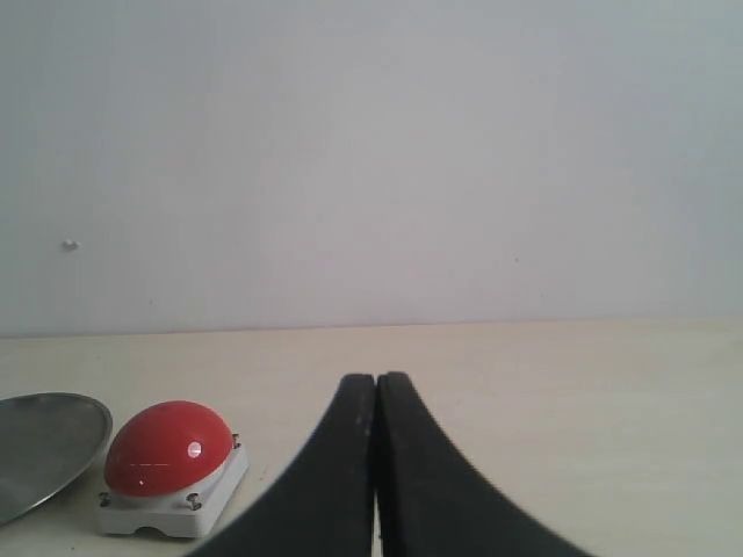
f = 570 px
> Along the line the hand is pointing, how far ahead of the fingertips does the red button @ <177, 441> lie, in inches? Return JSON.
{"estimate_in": 9.3}
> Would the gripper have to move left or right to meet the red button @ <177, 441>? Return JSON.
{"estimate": "left"}
